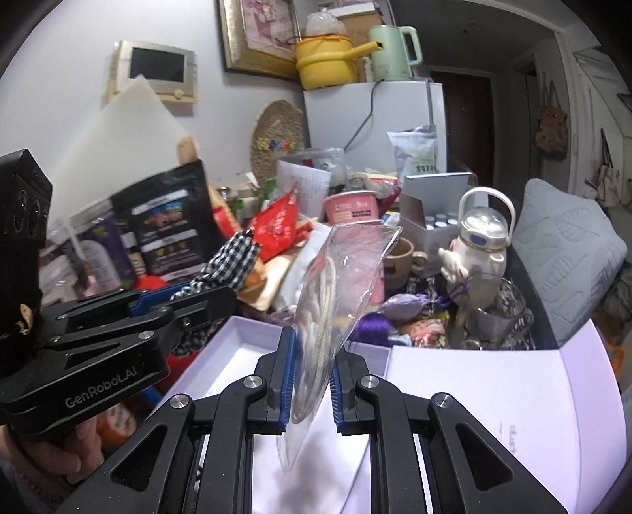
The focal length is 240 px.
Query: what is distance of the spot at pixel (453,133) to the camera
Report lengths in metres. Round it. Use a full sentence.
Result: The z-distance from the camera to the spot at pixel (453,133) is 2.62 m.
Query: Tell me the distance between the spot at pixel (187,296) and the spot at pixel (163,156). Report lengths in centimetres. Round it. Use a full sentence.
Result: Going straight from the spot at pixel (187,296) to the spot at pixel (163,156) covers 44 cm.
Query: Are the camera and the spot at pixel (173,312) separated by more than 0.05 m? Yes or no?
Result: Yes.
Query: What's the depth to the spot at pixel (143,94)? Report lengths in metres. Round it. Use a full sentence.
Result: The spot at pixel (143,94) is at a depth of 0.30 m.
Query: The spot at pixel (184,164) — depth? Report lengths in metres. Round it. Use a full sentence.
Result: From the lens, the spot at pixel (184,164) is about 0.27 m away.
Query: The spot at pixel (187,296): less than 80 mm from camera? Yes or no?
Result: No.
